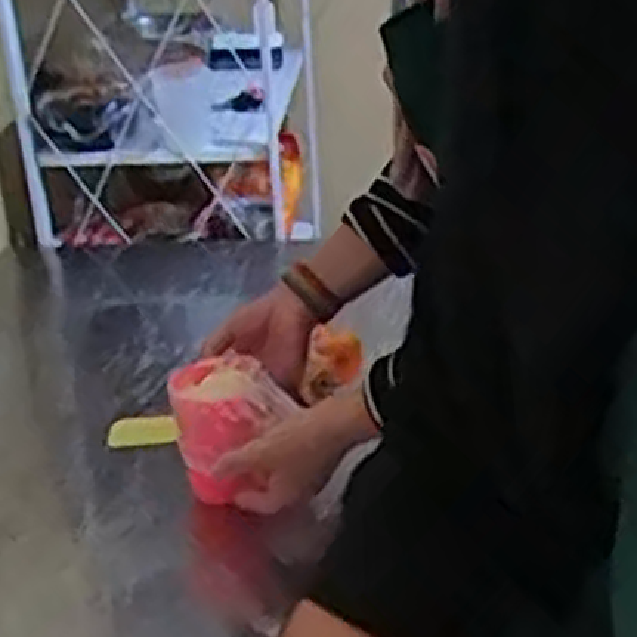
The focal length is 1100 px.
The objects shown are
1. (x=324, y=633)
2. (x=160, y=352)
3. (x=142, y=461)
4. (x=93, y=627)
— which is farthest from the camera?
(x=160, y=352)

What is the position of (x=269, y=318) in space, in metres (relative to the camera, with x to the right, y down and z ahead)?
(-0.044, 0.000, 1.019)

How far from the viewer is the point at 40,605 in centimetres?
86.6

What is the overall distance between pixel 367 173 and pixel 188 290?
1.214 m

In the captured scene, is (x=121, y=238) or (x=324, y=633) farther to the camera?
(x=121, y=238)

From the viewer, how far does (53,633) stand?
83.5 cm

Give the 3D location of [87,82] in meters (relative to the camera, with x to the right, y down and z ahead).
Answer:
(-0.335, -0.346, 1.641)

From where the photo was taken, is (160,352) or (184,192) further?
(184,192)

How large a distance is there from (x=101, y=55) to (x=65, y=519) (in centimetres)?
92.4

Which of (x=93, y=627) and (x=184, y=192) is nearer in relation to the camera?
(x=93, y=627)

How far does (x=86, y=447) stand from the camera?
1.109m

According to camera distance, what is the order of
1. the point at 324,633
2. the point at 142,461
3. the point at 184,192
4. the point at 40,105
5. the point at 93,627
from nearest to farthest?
the point at 324,633 → the point at 93,627 → the point at 142,461 → the point at 40,105 → the point at 184,192

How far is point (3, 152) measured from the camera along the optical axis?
5.494 feet

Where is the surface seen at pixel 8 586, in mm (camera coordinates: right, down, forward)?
(-243, 210, 890)

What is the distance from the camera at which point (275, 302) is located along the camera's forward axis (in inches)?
40.43

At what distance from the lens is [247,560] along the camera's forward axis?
2.927 feet

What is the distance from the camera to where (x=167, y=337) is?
4.356 feet

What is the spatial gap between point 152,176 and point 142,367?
562 millimetres

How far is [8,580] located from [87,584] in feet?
0.210

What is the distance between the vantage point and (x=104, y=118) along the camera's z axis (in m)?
1.551

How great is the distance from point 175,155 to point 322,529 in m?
0.905

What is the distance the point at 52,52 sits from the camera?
157.7 cm

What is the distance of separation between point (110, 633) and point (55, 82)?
3.085 ft
